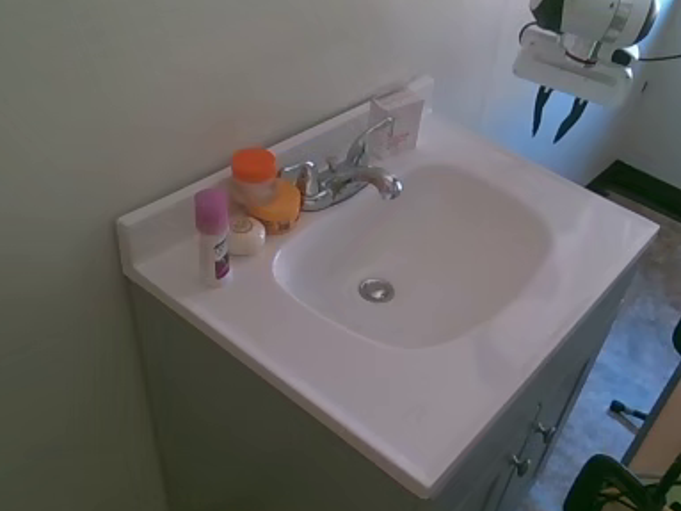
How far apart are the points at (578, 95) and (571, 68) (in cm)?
4.8
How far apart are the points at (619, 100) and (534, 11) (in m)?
0.259
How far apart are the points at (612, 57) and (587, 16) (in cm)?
15.7
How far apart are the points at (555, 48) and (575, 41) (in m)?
0.044
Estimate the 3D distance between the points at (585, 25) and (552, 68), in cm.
17.7
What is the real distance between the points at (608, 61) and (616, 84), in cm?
5.0
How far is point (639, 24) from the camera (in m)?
0.981
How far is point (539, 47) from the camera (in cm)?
114.3
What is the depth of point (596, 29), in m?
0.988
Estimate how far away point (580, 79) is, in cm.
116.1
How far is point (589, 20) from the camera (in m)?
0.977
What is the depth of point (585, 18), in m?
0.975
